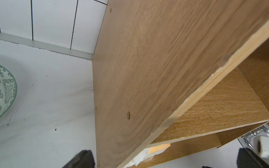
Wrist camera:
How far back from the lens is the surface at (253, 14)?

Close to 5.7 centimeters.

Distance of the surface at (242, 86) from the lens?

Maybe 30.4 centimeters.

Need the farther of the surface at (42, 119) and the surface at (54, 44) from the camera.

The surface at (54, 44), by depth.

